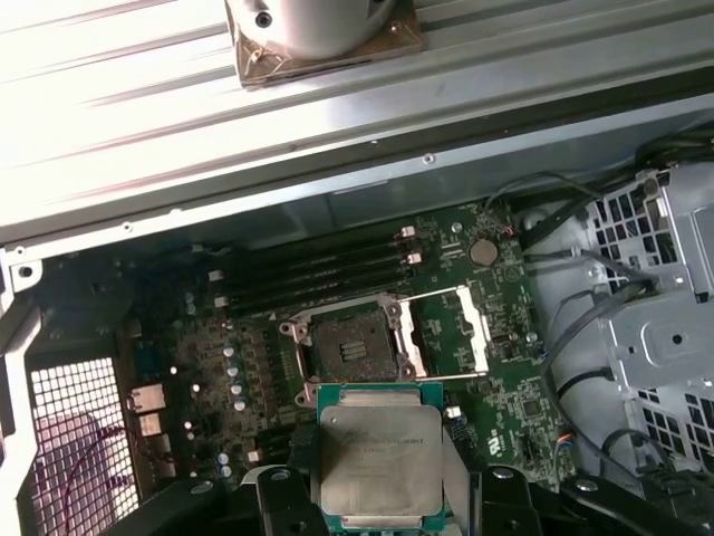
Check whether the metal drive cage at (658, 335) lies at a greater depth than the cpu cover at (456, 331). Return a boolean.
false
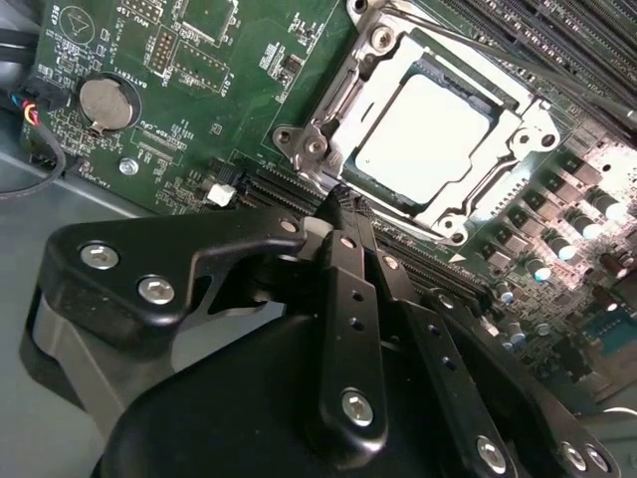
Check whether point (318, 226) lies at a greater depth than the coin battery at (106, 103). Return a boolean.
false
